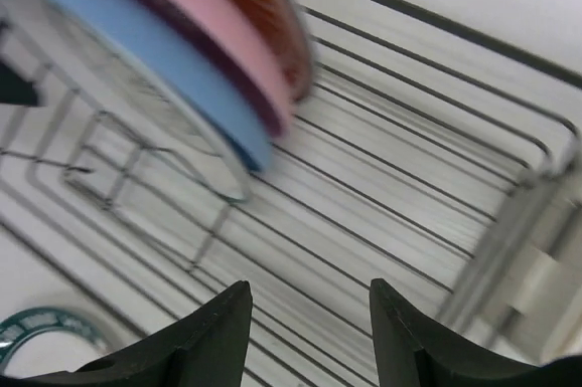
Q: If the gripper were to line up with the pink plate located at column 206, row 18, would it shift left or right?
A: left
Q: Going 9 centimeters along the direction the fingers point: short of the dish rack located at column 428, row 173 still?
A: yes
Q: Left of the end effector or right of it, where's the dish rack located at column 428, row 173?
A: right
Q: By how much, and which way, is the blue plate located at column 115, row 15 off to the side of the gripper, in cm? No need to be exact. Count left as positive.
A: +9
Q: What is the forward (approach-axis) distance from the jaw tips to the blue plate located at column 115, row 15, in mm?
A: 115
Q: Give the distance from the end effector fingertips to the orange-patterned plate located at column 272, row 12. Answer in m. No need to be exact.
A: 0.17
